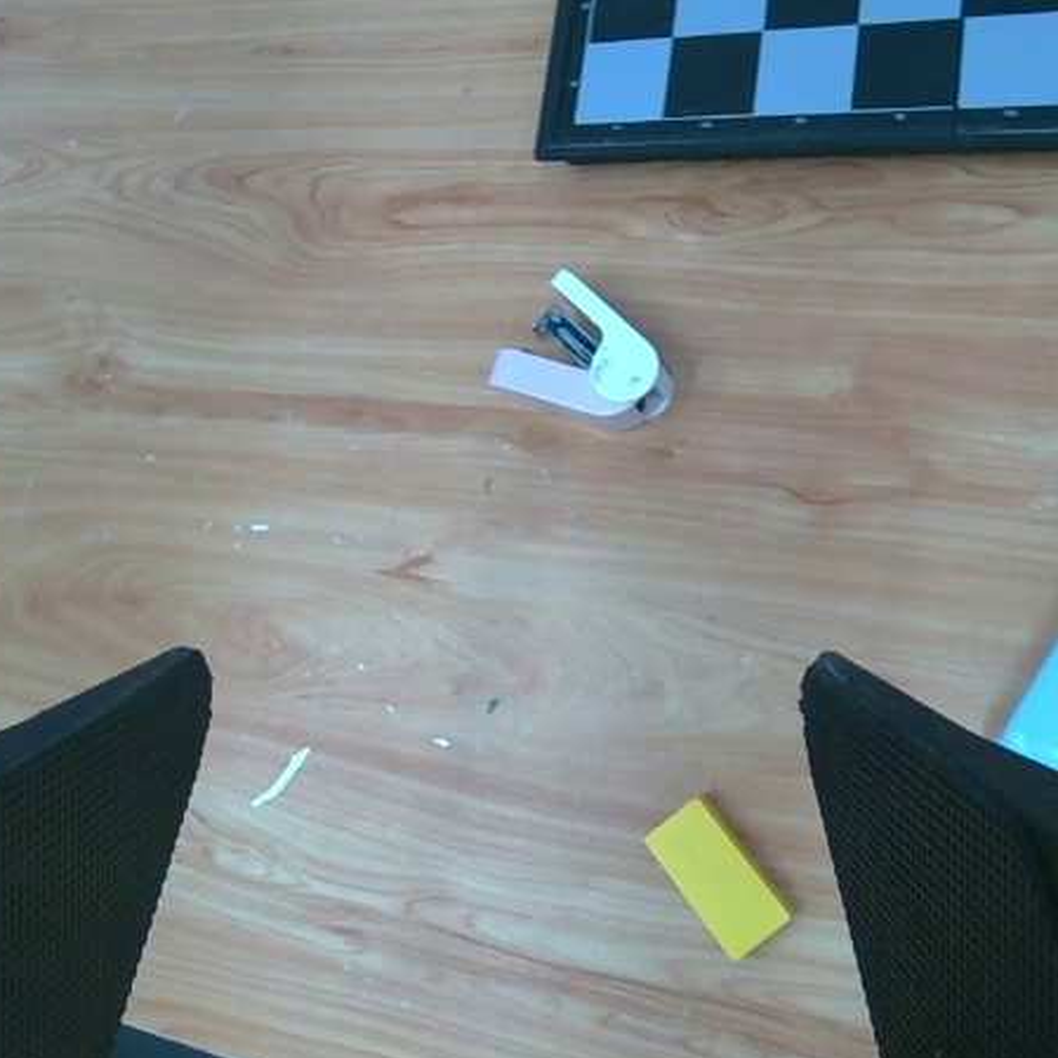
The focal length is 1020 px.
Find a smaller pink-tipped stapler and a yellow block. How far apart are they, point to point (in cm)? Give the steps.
Smaller pink-tipped stapler: at (611, 385), depth ≈ 37.4 cm
Yellow block: at (693, 844), depth ≈ 34.9 cm
Difference in the image plane ≈ 16.4 cm
Depth difference = 37.4 − 34.9 = 2.5 cm
Straight-line distance = √(difference in the image plane² + depth difference²) = √(16.4² + 2.5²) = 16.6 cm
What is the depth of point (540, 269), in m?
0.422
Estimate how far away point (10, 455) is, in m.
0.489
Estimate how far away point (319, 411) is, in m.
0.441
